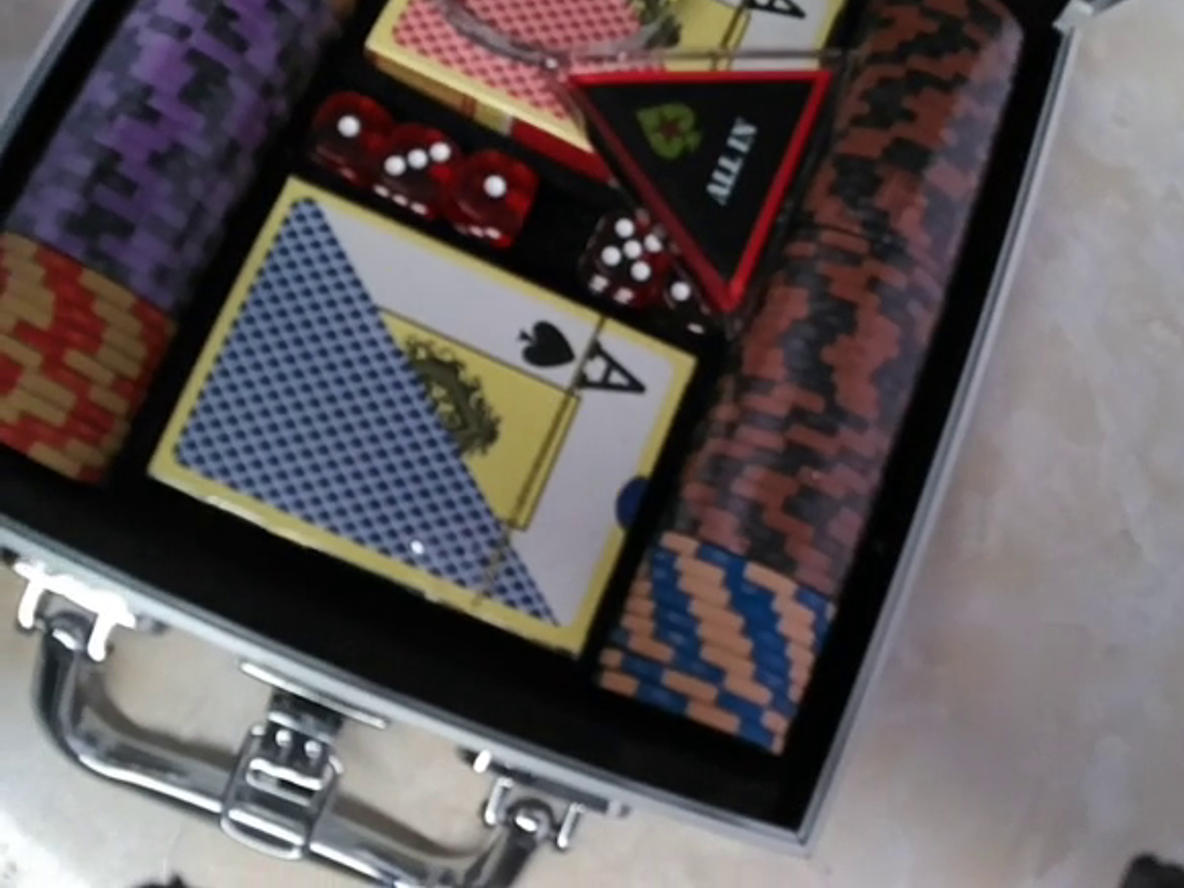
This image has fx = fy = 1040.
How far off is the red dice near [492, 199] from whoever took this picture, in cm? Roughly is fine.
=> Approx. 21 cm
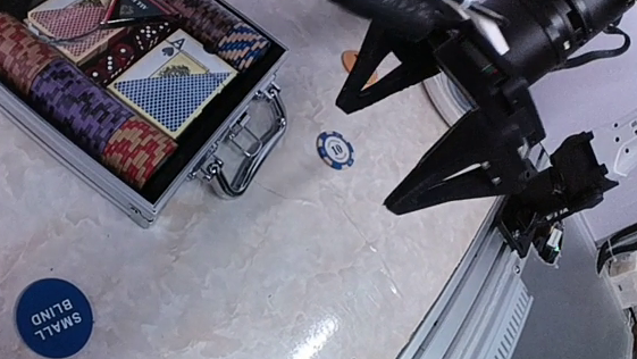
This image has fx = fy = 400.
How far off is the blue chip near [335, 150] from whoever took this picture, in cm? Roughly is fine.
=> Approx. 37 cm
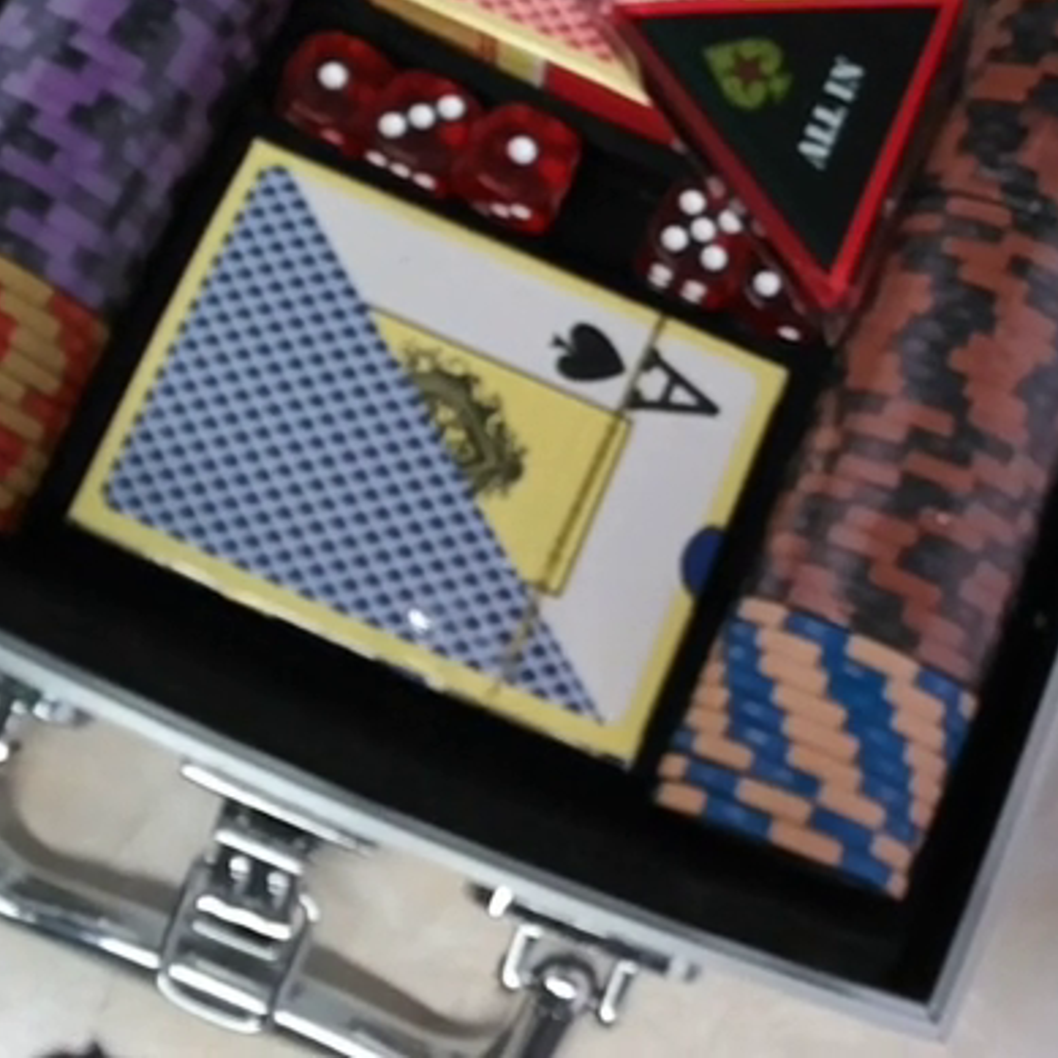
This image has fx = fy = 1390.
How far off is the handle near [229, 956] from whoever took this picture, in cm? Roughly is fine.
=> Approx. 19 cm
